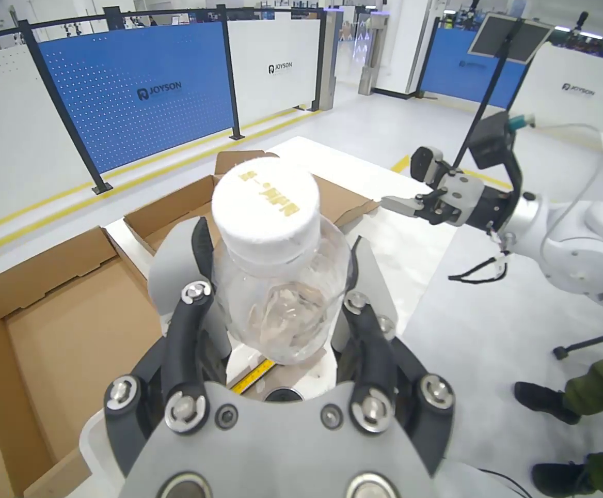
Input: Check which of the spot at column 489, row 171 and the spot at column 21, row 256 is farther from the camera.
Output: I'd go with the spot at column 489, row 171.
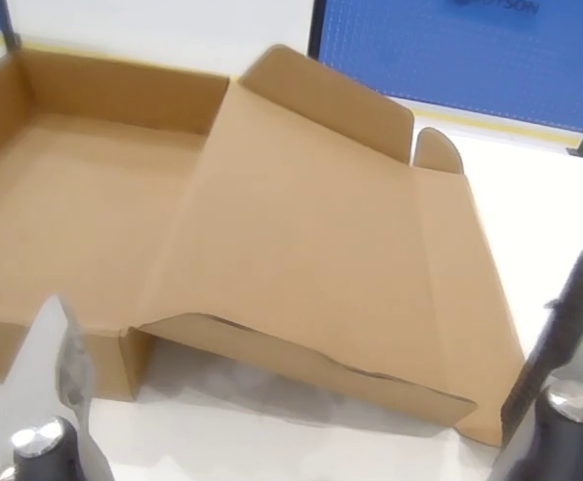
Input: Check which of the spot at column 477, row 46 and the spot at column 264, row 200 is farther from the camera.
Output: I'd go with the spot at column 477, row 46.
